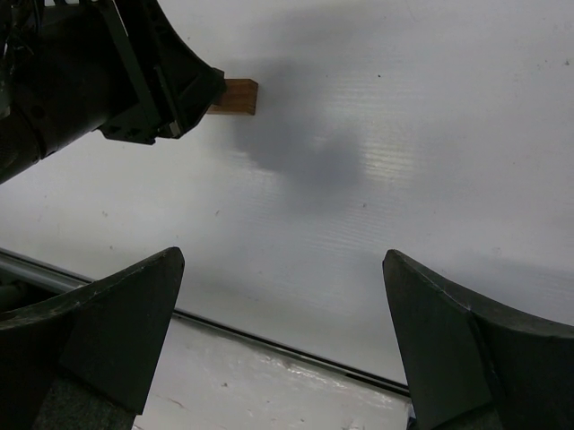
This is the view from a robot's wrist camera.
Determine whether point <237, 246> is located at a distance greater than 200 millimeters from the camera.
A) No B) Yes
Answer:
B) Yes
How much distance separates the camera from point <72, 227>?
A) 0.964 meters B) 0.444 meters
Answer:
B) 0.444 meters
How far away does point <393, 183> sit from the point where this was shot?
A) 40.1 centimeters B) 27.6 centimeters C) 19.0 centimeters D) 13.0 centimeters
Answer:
B) 27.6 centimeters
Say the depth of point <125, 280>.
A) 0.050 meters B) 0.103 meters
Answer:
B) 0.103 meters
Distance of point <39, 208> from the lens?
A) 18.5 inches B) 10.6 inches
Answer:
A) 18.5 inches
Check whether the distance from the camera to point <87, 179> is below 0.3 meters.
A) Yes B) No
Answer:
B) No
